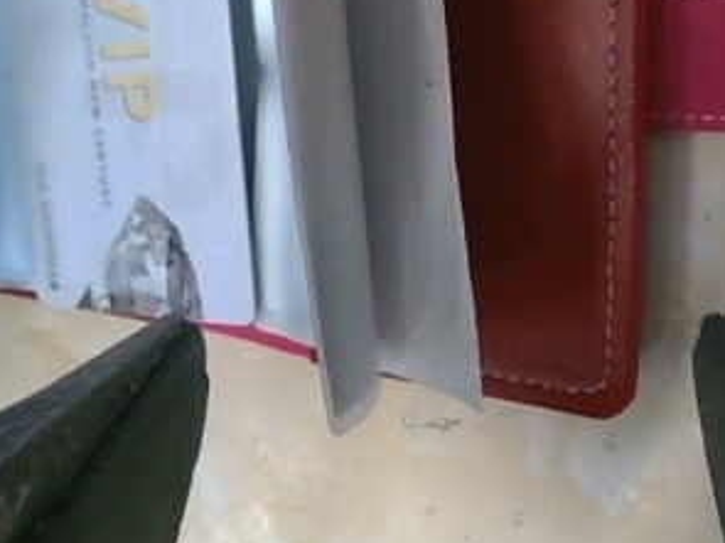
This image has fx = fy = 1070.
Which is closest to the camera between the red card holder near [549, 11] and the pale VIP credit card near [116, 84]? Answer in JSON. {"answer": "red card holder"}
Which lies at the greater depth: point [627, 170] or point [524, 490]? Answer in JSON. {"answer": "point [524, 490]"}
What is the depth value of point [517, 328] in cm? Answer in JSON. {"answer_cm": 16.2}
